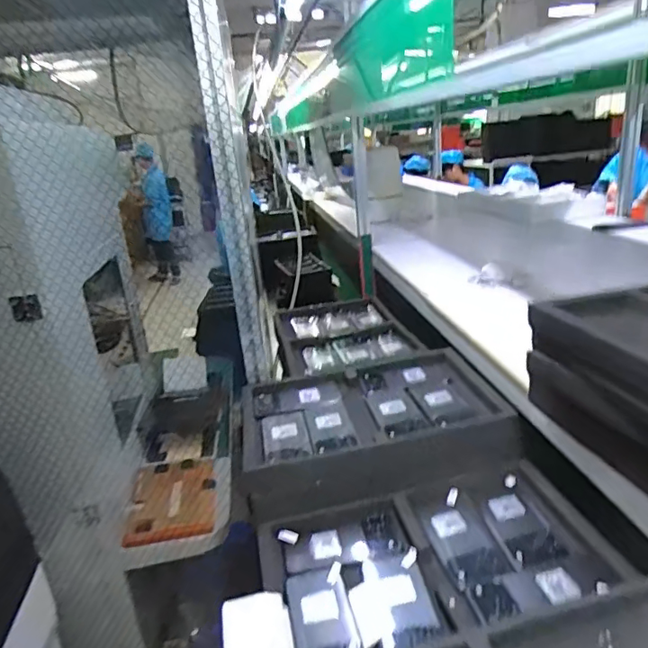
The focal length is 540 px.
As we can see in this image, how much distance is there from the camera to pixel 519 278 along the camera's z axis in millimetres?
1239

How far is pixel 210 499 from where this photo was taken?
62.85 inches

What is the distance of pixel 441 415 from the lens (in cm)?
87.1

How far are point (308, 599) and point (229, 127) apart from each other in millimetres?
757

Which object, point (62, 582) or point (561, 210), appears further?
point (561, 210)

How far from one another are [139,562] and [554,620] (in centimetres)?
106.3

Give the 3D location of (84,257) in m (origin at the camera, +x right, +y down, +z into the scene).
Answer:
(-0.499, -0.138, 1.122)

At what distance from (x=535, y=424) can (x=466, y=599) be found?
0.29 m

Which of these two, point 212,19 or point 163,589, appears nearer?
point 212,19

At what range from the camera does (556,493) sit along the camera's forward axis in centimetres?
77.3

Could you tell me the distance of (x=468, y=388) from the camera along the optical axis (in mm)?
941

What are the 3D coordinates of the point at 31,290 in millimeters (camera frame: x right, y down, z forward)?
(-609, -70, 1120)

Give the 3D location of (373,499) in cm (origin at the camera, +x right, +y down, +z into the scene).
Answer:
(7.2, 25.8, 79.0)

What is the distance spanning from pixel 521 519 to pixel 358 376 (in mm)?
408

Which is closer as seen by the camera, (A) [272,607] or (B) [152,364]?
(A) [272,607]

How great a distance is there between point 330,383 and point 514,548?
460mm

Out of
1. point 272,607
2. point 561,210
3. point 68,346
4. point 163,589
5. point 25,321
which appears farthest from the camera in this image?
point 561,210

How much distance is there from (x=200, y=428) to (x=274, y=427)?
110.8 cm

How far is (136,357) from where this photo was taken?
225.9cm

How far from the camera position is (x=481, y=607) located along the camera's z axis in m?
0.62

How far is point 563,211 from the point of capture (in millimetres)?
2051

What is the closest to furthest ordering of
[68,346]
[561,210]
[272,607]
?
[272,607]
[68,346]
[561,210]

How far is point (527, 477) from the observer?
2.656 feet
